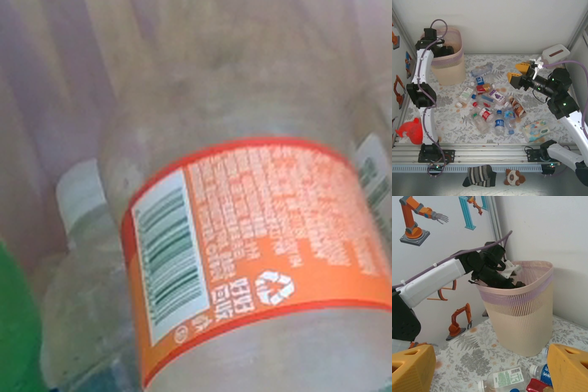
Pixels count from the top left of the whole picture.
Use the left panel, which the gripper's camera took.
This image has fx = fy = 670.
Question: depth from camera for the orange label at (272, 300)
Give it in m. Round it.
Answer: 0.12 meters

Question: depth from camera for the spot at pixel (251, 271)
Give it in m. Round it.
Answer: 0.12 meters

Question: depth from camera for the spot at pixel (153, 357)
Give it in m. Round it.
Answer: 0.13 meters

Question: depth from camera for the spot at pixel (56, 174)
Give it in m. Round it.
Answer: 0.20 meters

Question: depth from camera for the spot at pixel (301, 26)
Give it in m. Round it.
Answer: 0.15 meters

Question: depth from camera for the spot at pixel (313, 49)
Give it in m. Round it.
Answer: 0.16 meters

